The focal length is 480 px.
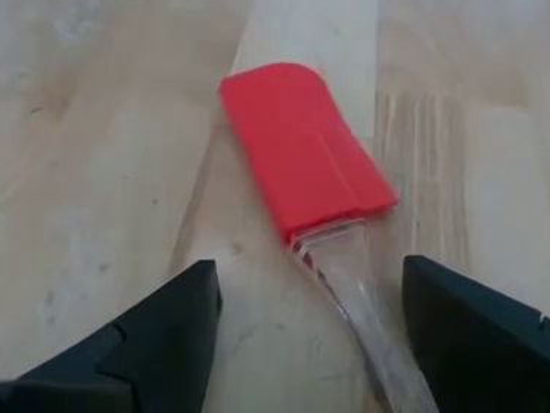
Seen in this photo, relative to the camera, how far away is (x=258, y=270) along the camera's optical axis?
4.53 inches

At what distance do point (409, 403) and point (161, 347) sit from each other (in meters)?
0.06

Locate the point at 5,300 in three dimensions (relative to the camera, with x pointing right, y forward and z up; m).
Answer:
(-0.061, 0.106, -0.021)

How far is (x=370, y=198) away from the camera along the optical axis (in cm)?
11.6

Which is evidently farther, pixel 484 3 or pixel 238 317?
pixel 484 3

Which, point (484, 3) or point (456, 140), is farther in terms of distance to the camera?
point (484, 3)

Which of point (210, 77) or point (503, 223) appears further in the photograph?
point (210, 77)

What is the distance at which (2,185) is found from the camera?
0.12 m

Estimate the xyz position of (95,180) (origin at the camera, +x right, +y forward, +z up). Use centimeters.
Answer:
(-4.8, 12.5, 0.7)

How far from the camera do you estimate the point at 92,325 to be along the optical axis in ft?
0.34

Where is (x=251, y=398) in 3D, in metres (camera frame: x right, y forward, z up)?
(-0.005, 0.100, -0.040)

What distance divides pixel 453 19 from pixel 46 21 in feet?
0.47

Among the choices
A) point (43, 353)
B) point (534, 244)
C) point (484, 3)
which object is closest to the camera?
point (43, 353)

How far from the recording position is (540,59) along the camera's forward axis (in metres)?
0.16

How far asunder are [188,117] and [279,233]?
0.05 m

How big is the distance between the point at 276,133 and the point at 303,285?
0.04m

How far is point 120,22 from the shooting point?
16.0cm

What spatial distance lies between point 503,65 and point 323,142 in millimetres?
79

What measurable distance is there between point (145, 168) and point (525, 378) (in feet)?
0.33

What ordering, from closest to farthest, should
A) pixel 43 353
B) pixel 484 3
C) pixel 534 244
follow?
pixel 43 353 < pixel 534 244 < pixel 484 3

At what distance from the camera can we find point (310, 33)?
16.2 cm

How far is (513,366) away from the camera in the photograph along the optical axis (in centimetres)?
6.8

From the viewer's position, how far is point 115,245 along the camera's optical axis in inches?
4.56
